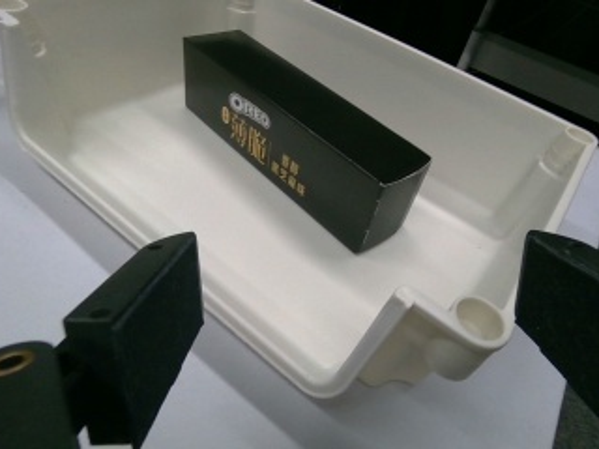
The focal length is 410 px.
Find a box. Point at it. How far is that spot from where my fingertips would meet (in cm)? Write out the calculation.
Where the fingertips would meet: at (355, 255), depth ≈ 11.2 cm
Box: at (302, 141), depth ≈ 23.5 cm
Forward = object depth - fingertip depth = 23.5 - 11.2 = 12.3 cm
Right of the fingertips ≈ -2.0 cm
Down from the fingertips ≈ -5.7 cm
Straight-line distance = √(forward² + right² + down²) = √(12.3² + (-2.0)² + (-5.7)²) = 13.7 cm
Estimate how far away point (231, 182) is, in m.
0.270
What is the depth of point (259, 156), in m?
0.272
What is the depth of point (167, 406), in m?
0.169
